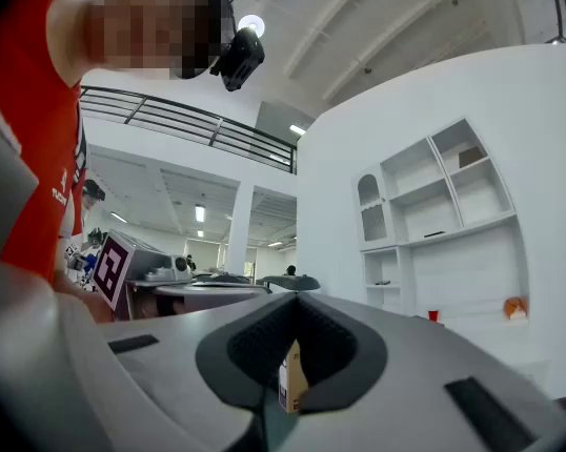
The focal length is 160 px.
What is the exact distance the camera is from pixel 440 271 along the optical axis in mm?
711

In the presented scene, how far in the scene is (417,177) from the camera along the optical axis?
2.937ft

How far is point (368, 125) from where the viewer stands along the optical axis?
4.474ft

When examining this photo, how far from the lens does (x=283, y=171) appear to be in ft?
8.223

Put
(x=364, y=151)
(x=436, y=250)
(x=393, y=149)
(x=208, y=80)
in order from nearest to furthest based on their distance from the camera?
1. (x=436, y=250)
2. (x=393, y=149)
3. (x=364, y=151)
4. (x=208, y=80)

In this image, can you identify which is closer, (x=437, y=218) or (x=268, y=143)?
(x=437, y=218)

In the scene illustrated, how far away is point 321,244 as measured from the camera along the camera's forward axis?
1.829 m

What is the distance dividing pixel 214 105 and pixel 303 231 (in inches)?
120.77

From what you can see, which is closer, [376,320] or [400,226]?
[376,320]

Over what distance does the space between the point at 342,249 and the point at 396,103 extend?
1.599 metres

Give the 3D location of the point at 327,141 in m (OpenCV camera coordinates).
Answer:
(0.625, -1.210, 2.009)

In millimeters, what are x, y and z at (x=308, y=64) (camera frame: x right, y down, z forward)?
(493, -3708, 2554)

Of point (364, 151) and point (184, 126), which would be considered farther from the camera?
point (184, 126)

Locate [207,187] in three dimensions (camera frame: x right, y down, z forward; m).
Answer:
(-1.369, -0.667, 2.711)

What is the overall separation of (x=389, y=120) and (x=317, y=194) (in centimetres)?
123.7

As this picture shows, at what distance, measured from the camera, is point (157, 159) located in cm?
173.1

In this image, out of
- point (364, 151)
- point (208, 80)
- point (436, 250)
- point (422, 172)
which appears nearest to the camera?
point (436, 250)

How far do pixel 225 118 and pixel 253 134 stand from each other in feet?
1.925

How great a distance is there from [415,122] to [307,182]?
1.606 meters

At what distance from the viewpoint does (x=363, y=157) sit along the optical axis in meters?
1.406

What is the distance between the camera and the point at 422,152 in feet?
2.564

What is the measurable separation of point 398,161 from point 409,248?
642mm

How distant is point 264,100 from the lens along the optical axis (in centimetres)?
310.0
